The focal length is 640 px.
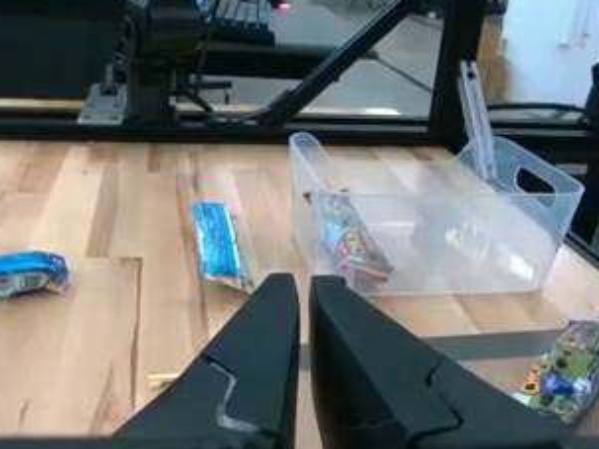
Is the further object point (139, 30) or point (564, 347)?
point (139, 30)

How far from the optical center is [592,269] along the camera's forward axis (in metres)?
0.555

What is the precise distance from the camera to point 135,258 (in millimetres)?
497

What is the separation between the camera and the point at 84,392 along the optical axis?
1.174 ft

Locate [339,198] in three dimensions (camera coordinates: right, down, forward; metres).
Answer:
(0.026, -0.018, 0.450)

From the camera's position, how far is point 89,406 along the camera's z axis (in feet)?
1.144

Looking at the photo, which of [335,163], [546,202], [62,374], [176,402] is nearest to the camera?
[176,402]

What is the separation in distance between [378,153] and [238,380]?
0.737m

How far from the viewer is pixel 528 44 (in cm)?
395.2

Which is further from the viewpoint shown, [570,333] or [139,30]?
[139,30]

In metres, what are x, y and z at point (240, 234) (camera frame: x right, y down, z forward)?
(-0.052, 0.008, 0.549)

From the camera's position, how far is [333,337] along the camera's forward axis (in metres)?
0.086

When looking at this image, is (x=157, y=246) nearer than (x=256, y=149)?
Yes

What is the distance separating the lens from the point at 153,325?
0.421 metres

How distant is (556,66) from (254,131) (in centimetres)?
359.8

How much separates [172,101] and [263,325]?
713 millimetres

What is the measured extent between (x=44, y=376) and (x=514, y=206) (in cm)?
34.1

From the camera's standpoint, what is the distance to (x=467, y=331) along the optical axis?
0.453 metres

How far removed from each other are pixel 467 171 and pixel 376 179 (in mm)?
104

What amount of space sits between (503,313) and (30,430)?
325mm

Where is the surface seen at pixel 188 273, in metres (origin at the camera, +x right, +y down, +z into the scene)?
(-0.085, 0.037, 0.487)

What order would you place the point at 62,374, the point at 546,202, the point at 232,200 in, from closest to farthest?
the point at 62,374 < the point at 546,202 < the point at 232,200

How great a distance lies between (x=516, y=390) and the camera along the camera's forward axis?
0.399 m
